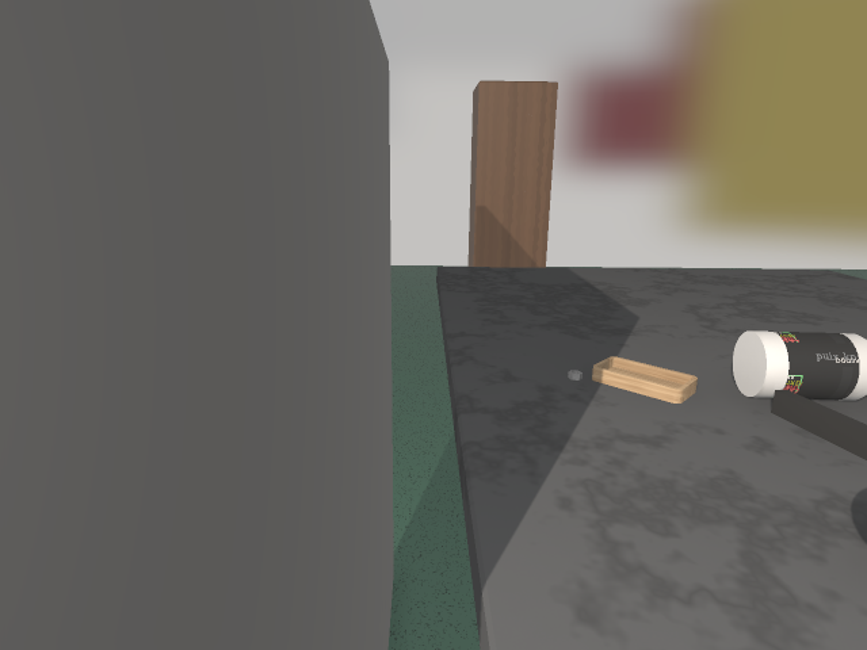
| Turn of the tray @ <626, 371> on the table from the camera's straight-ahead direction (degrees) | 47 |
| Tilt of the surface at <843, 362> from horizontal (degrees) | 64 |
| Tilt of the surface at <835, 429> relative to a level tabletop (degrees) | 90 |
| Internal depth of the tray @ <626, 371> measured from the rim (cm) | 0.8 |
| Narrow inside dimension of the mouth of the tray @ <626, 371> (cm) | 3.2 |
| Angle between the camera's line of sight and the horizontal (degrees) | 16 |
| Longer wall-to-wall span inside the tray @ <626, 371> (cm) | 6.4 |
